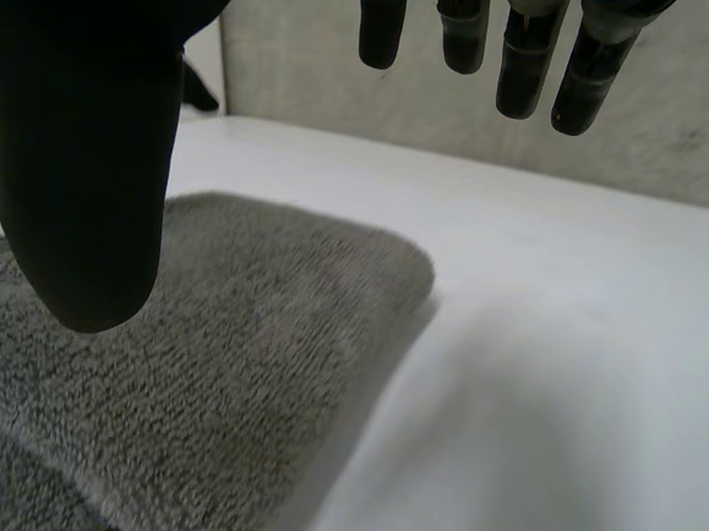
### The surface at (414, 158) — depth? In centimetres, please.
68.5 cm.

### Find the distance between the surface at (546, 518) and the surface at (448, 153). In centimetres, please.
59.6 cm.

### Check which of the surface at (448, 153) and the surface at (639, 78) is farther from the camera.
The surface at (448, 153).

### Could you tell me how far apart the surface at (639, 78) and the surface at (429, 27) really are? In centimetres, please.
28.3 cm.

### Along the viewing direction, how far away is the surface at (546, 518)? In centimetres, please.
18.3 cm.

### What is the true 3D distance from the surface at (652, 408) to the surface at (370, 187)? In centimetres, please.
37.0 cm.

